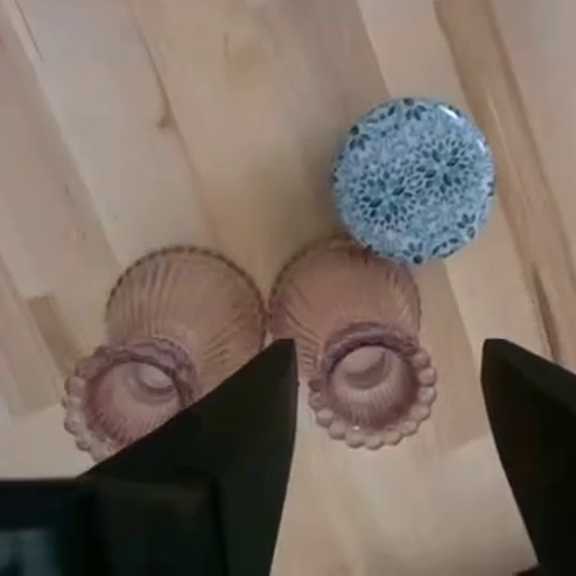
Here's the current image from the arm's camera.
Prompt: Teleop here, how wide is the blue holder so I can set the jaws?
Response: About 61 millimetres

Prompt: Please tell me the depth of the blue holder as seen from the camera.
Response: About 199 millimetres

